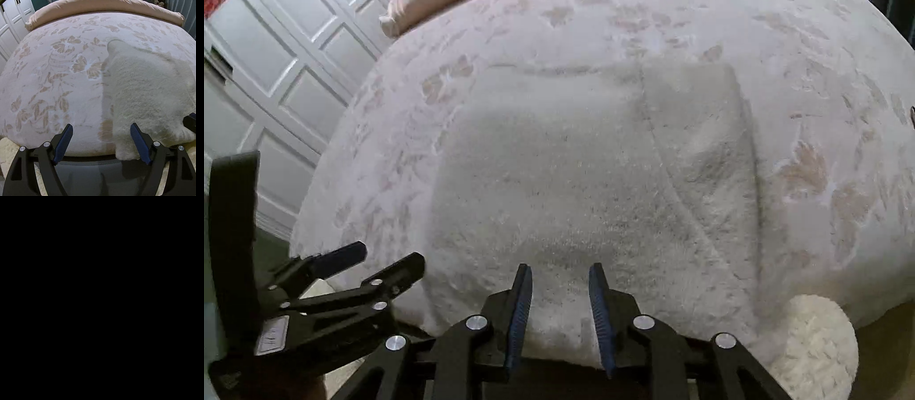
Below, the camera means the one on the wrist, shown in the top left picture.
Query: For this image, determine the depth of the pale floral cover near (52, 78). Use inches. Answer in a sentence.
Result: The estimated depth of the pale floral cover near (52, 78) from the camera is 9.7 in.
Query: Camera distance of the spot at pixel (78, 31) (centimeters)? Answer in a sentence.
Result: The camera sees the spot at pixel (78, 31) at a depth of 35.7 cm.
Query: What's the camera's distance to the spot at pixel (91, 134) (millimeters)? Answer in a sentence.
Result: The estimated depth of the spot at pixel (91, 134) from the camera is 181 mm.
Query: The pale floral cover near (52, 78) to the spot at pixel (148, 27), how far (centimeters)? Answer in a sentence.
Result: The real-world distance between the pale floral cover near (52, 78) and the spot at pixel (148, 27) is approximately 56.4 cm.
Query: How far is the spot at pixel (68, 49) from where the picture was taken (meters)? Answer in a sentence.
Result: The spot at pixel (68, 49) is at a depth of 0.299 m.
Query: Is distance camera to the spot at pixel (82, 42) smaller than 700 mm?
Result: yes
